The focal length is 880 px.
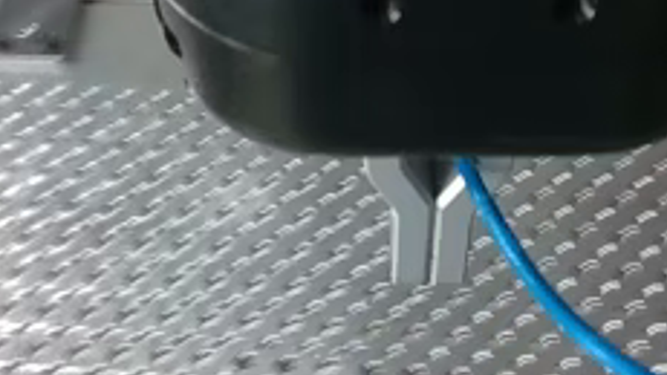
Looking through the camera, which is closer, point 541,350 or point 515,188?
point 541,350

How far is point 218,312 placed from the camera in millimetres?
426

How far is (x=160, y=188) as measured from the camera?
46.5 centimetres

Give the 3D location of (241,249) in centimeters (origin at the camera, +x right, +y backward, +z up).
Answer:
(-4.6, -44.2, -3.1)

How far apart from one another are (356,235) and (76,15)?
0.224 metres

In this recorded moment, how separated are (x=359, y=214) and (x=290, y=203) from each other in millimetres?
37

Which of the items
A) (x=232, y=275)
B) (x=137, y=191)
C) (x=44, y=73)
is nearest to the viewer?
(x=232, y=275)

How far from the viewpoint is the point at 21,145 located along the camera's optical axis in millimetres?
487

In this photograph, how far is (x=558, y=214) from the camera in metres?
0.436

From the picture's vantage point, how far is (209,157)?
18.58 inches

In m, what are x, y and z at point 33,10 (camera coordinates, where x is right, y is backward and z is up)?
(-0.176, -0.529, 0.104)

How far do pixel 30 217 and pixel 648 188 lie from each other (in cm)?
31.8

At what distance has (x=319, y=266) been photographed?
43.4 centimetres

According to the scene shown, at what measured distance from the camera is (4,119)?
49.8 cm

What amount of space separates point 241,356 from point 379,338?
0.066m

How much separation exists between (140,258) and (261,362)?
8.6cm

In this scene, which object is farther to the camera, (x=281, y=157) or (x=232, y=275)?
(x=281, y=157)

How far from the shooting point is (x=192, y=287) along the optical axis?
43.4 centimetres

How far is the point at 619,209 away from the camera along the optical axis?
1.424ft

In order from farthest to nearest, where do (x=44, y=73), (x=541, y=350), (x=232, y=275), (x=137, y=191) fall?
(x=44, y=73) → (x=137, y=191) → (x=232, y=275) → (x=541, y=350)

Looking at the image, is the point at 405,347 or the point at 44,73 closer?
the point at 405,347

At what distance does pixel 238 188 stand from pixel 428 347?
132mm

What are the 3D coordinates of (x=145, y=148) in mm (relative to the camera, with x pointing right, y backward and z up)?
(-101, -479, 21)
